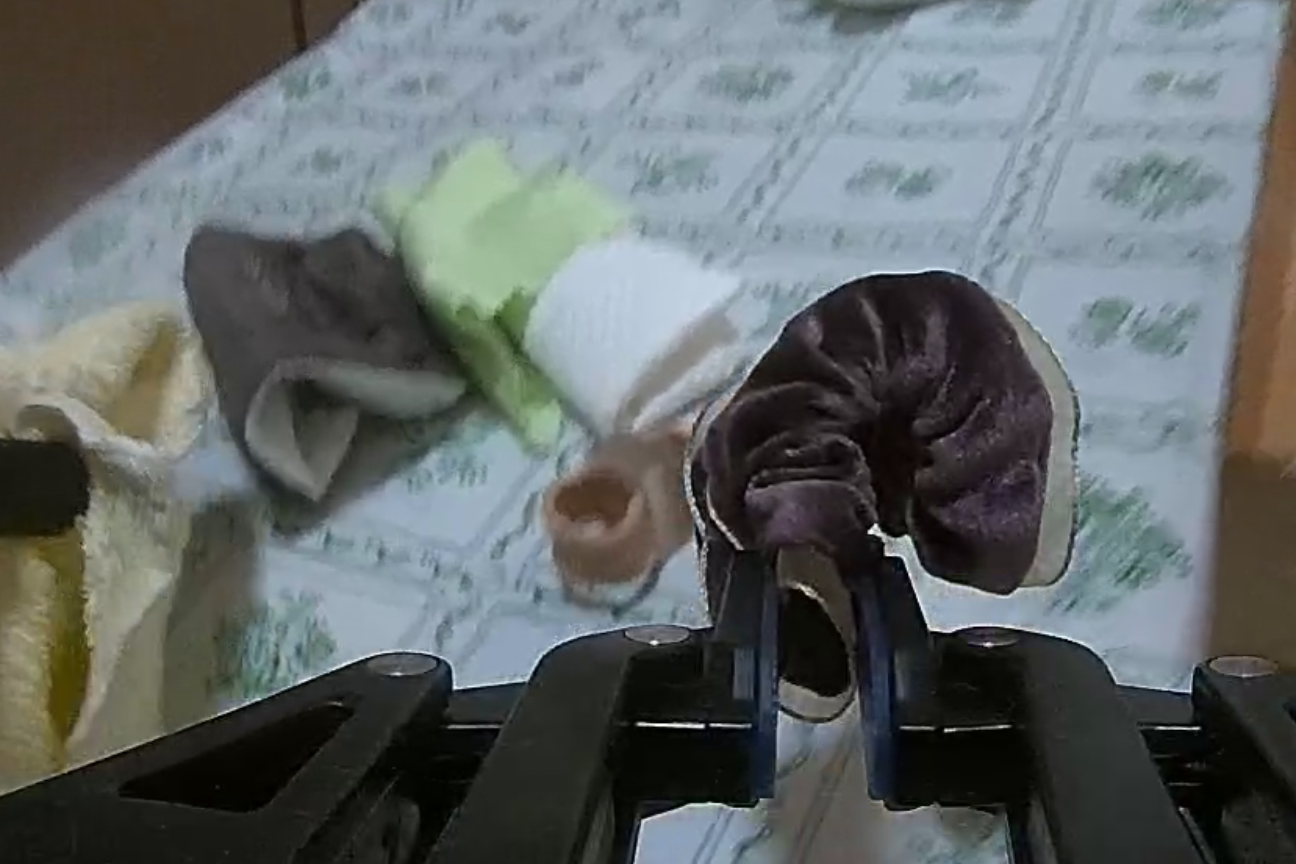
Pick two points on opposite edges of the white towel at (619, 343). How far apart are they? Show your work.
Physical span ≈ 6.0 cm
Edges: (558, 394), (711, 267)
Span in pixels = √((711 - 558)² + (394 - 267)²) = 199 px
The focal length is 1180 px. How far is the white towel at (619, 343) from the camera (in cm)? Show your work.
Distance = focal length × physical span / span in pixels = 1180 × 6.0 / 199 = 35.6 cm
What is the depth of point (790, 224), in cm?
42.9
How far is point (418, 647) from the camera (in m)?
0.282
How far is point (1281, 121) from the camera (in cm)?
31.5
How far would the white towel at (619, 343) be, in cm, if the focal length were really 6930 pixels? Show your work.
Distance = focal length × physical span / span in pixels = 6930 × 6.0 / 199 = 208.9 cm
